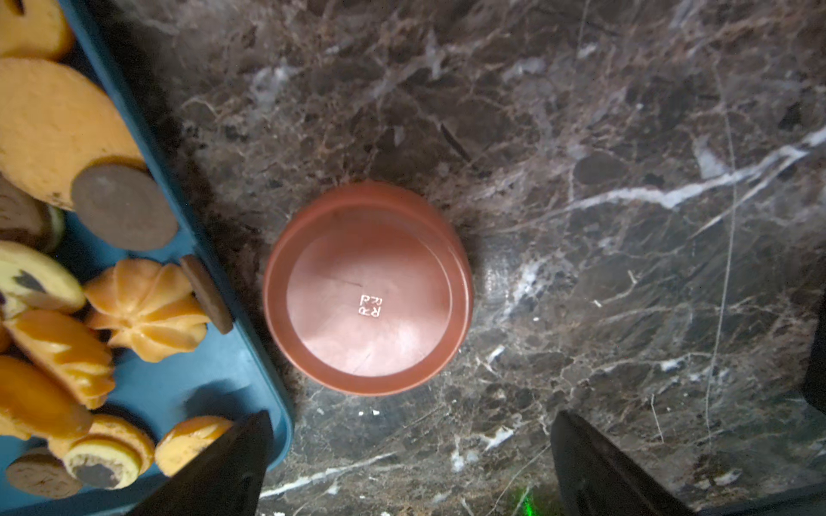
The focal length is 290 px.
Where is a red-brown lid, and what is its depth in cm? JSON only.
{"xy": [368, 289], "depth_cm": 10.7}
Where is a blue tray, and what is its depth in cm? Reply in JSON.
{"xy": [219, 380], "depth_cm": 13.7}
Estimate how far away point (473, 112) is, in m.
0.106
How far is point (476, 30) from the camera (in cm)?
9.7
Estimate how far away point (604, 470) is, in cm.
7.0
